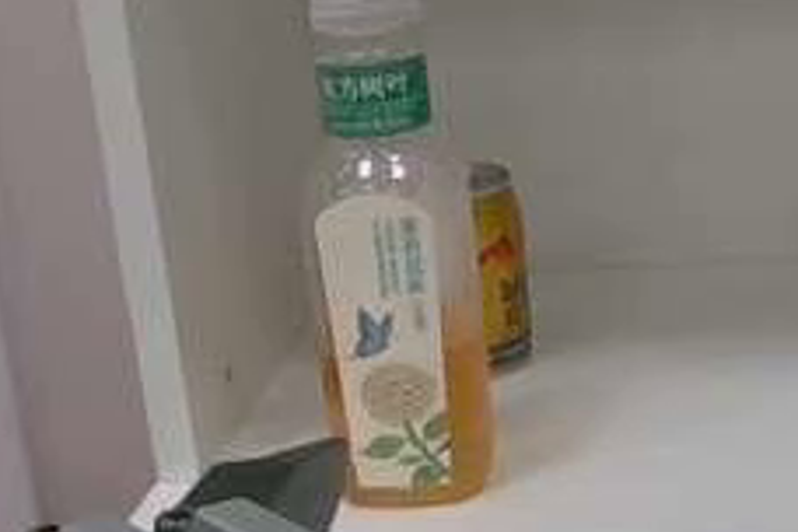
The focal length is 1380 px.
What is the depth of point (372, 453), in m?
0.522
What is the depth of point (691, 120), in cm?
75.5
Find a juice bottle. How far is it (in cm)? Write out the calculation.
Position in the image: (390, 197)
Edge pixels: (313, 246), (470, 231)
Span in the image = sqrt((470 - 313)**2 + (246 - 231)**2) = 158 px
Actual span ~ 5.8 cm
Distance = focal length * actual span / span in the image = 1380 * 5.8 / 158 = 50.7 cm
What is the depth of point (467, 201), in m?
0.526
